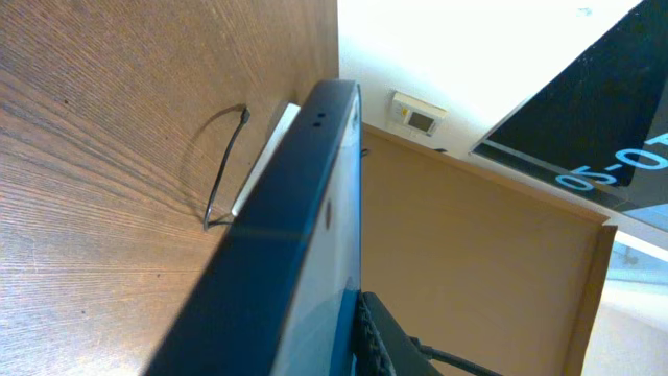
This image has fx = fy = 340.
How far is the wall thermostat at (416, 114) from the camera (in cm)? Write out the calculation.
Real size ~ 12.1 cm
Edge pixels: (391, 105), (439, 124)
Apparent size = sqrt((439 - 391)**2 + (124 - 105)**2) = 52 px
Depth = focal length * real size / apparent size = 340 * 12.1 / 52 = 79.1 cm
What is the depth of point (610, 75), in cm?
50.9
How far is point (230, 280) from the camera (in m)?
0.061
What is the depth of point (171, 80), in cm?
28.3
